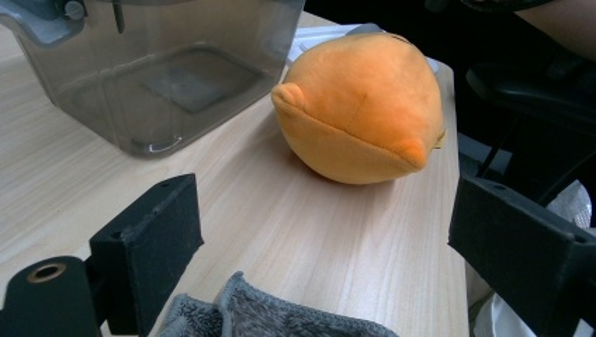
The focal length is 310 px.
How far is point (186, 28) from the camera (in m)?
0.182
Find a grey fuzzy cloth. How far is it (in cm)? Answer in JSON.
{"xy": [250, 313], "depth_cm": 15.6}
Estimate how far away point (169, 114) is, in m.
0.213
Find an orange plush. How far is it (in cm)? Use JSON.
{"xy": [356, 96], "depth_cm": 19.5}
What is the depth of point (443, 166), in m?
0.311
